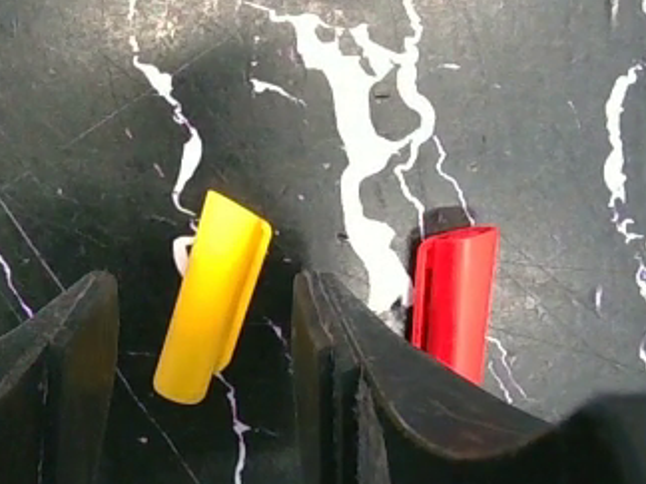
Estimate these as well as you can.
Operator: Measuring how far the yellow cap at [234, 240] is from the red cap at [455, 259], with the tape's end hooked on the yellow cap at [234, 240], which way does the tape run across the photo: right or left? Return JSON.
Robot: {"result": "right"}
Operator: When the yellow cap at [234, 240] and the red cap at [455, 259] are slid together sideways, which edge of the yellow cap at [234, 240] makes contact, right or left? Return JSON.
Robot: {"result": "right"}
